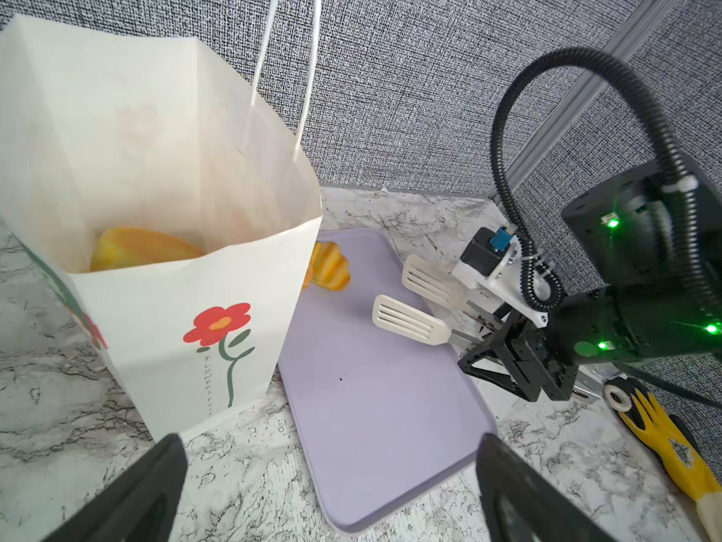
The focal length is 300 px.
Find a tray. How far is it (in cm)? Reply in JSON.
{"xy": [373, 422], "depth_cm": 36.9}
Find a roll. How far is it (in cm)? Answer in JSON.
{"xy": [329, 271], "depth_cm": 44.6}
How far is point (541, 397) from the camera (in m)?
0.472
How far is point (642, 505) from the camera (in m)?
0.418
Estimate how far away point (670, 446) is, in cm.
45.2
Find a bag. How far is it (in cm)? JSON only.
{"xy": [163, 304], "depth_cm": 13.5}
